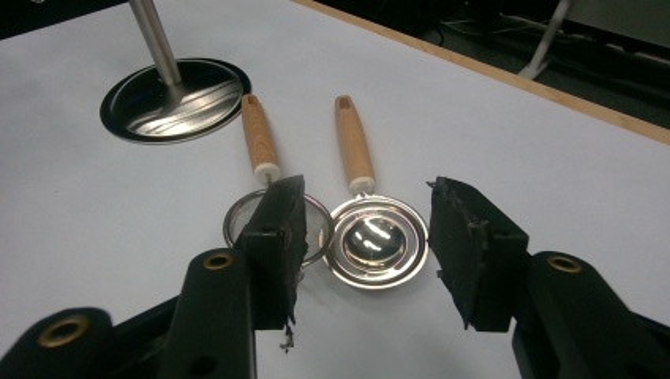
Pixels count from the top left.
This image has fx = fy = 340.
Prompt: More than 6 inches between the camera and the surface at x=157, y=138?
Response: Yes.

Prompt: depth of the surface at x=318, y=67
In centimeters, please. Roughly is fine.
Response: It's roughly 39 centimeters from the lens.

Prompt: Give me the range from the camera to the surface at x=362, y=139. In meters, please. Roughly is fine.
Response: Depth: 0.29 meters.

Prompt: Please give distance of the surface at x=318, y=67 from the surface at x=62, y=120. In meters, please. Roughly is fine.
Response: roughly 0.26 meters

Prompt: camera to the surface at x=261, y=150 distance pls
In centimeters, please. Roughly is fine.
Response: It's roughly 26 centimeters from the lens.

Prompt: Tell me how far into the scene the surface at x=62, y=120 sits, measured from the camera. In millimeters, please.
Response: Estimated at 328 millimeters.

